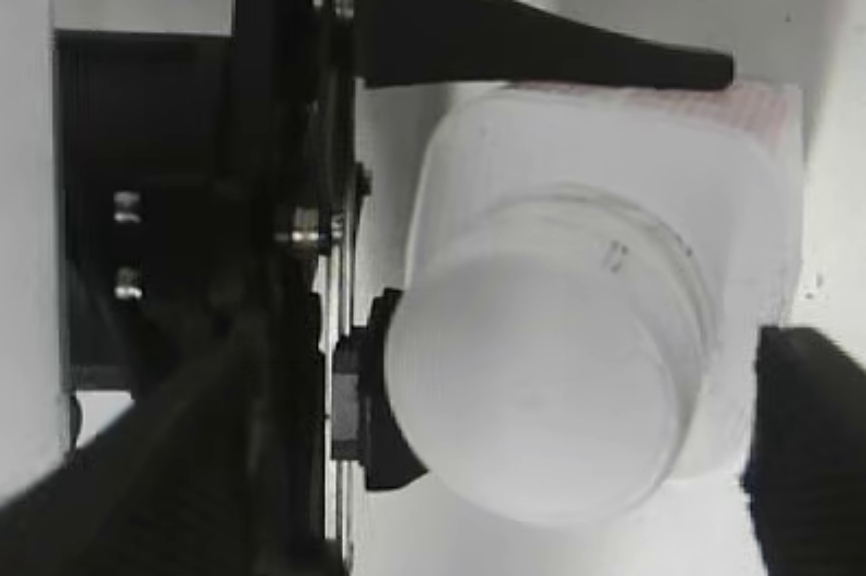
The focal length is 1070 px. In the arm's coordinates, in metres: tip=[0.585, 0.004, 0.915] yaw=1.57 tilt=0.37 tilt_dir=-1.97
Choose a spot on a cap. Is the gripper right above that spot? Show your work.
Cap: pixel (537, 389)
Spot straight below the gripper: (540, 364)
Offset right in the picture ≈ 0.000 m
Offset up in the picture ≈ -0.003 m
Picture right, in the arm's axes = (cos(yaw), sin(yaw)) = (cos(1.57), sin(1.57)) = (0.001, 1.000)
Picture up, in the arm's axes = (-sin(yaw), cos(yaw)) = (-1.000, 0.001)
Move = offset right × picture right + offset up × picture up = 0.000 × (0.001, 1.000) + (-0.003) × (-1.000, 0.001) = (0.003, 0.000) m
Goal = tip + move = (0.585, 0.004) + (0.003, 0.000) = (0.588, 0.004) m
Length of the move = √(0.003² + 0.000²) = 0.003 m
Lined up (within 0.02 m)? 0.003 < 0.02, so yes
